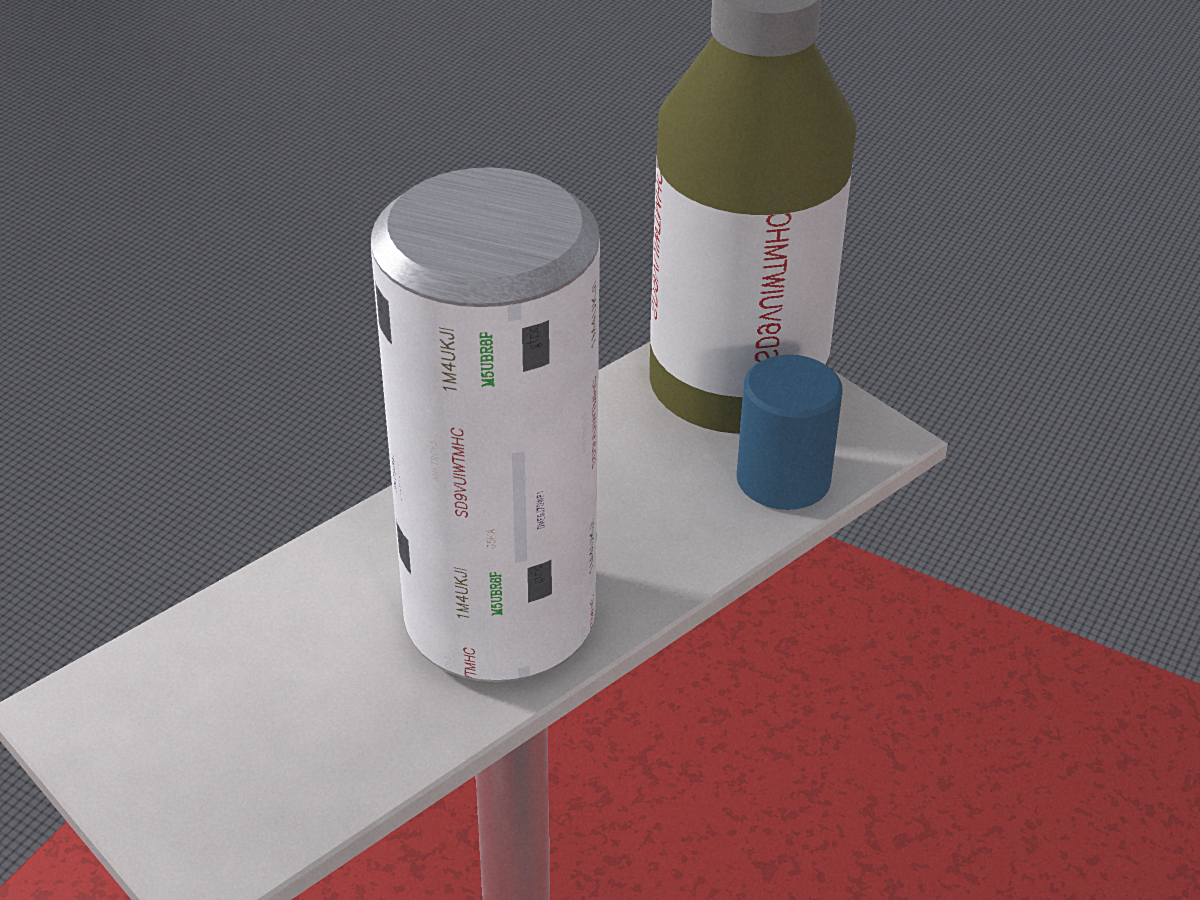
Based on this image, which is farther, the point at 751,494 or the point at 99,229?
the point at 99,229

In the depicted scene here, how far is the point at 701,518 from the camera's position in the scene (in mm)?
539

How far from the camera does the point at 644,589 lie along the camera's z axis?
20.35 inches

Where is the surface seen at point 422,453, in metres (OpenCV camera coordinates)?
(-0.043, 0.001, 0.438)

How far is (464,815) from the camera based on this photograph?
2.562 ft

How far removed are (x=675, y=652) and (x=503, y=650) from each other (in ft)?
1.258

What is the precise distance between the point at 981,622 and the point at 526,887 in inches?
13.32

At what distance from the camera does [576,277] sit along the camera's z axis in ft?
1.346

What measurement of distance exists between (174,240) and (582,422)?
194.3 centimetres

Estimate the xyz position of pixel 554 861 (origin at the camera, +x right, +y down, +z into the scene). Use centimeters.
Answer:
(-1.9, 17.3, 76.4)

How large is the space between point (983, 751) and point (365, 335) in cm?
143.9

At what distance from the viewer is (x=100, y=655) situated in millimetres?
496

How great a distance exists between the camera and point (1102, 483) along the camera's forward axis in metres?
1.968

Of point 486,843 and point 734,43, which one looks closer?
point 734,43

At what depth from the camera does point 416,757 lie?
471 millimetres

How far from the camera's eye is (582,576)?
1.565ft

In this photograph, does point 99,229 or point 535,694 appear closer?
point 535,694
